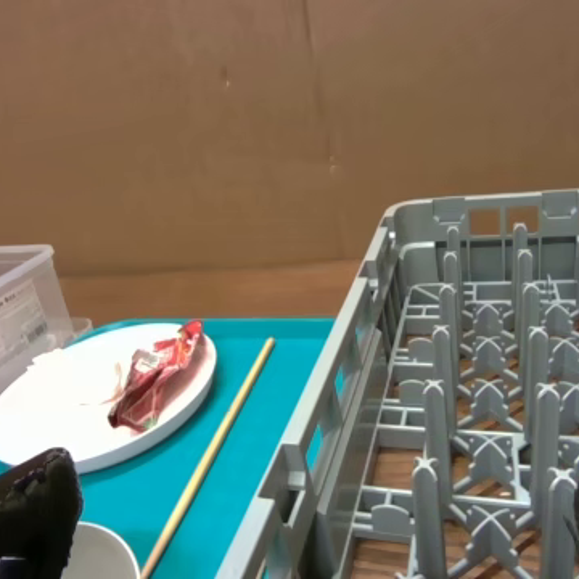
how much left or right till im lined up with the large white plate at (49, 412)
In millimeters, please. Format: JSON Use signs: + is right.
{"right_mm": -232}

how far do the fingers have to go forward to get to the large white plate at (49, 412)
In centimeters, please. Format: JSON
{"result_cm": 27.6}

